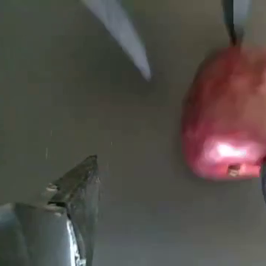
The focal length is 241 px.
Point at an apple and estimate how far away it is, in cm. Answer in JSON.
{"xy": [239, 111], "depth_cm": 11.0}
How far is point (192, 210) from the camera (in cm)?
16.2
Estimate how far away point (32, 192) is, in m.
0.176
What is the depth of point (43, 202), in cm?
7.0
